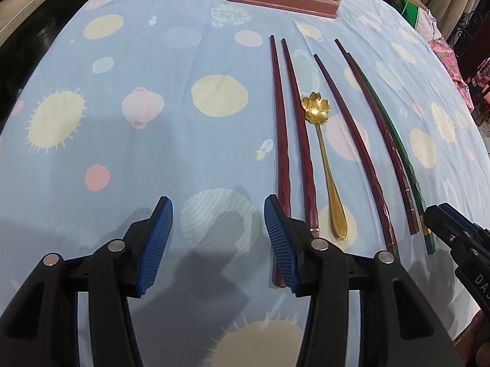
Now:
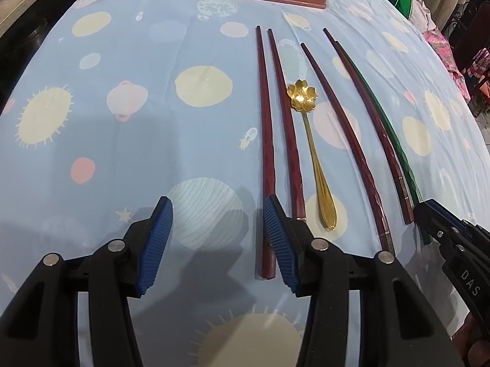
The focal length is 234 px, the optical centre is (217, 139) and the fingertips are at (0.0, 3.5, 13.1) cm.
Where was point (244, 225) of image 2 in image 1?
[260, 235]
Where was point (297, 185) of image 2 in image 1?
[311, 196]
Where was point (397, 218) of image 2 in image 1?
[403, 229]
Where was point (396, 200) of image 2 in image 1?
[402, 211]
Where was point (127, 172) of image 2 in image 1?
[143, 181]
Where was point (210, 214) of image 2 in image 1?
[226, 224]
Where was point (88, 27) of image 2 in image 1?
[101, 30]
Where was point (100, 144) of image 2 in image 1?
[115, 151]
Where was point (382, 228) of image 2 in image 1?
[389, 238]
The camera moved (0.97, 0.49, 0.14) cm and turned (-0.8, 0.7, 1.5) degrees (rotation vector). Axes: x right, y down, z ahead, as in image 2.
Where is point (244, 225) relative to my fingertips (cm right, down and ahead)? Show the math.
Match in image 1: (260, 235)
Lens distortion: too large to triangulate
Estimated depth ≈ 13.4 cm
Right of the camera ≈ 1.6 cm
Down from the camera ≈ 5.2 cm
Offset = (right, down, depth) − fingertips = (1.6, 5.2, 13.4) − (0.0, 3.5, 13.1) = (1.6, 1.7, 0.3) cm
Would the fingertips close on that exact spot? maybe
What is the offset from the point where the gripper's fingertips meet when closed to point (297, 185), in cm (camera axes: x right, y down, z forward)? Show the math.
Match in image 1: (311, 196)
Lens distortion: too large to triangulate
Estimated depth ≈ 14.7 cm
Right of the camera ≈ 5.3 cm
Down from the camera ≈ 3.0 cm
Offset = (right, down, depth) − fingertips = (5.3, 3.0, 14.7) − (0.0, 3.5, 13.1) = (5.3, -0.5, 1.6) cm
Would the fingertips close on that exact spot? no
